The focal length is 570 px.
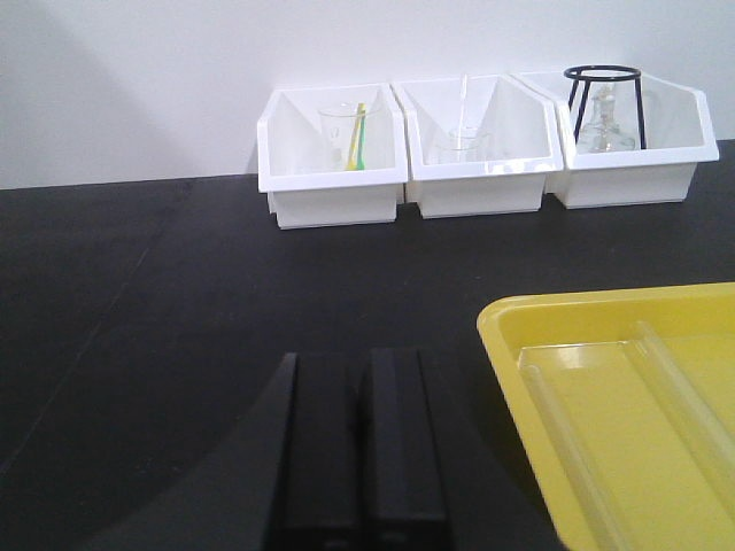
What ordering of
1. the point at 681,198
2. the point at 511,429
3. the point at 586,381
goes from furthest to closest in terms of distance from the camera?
1. the point at 681,198
2. the point at 586,381
3. the point at 511,429

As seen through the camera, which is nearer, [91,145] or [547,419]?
[547,419]

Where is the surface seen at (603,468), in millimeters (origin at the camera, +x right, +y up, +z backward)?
(135, -119, -311)

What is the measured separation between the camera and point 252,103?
2.517 ft

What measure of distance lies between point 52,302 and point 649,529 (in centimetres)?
48.5

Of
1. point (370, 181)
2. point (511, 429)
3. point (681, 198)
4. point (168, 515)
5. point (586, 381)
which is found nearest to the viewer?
point (168, 515)

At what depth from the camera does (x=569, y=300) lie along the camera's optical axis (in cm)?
40.1

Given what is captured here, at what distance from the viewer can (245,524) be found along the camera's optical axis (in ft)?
0.210

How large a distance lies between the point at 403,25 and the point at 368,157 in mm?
190

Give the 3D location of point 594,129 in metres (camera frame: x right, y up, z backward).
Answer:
(0.279, 0.144, -0.667)

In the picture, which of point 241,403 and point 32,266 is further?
point 32,266

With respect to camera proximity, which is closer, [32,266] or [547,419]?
[547,419]

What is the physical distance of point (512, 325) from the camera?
1.305 feet

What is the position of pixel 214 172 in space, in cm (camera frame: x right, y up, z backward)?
(-20.3, 11.2, -80.8)

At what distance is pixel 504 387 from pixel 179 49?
61.5cm

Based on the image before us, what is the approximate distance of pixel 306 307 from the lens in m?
0.476

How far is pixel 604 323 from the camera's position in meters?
0.401

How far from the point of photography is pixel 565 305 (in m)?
0.398

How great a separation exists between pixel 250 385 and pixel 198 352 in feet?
0.204

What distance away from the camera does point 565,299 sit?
40.3 cm

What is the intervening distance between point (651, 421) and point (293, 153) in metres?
0.504

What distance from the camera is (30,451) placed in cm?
34.6

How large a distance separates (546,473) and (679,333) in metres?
0.197
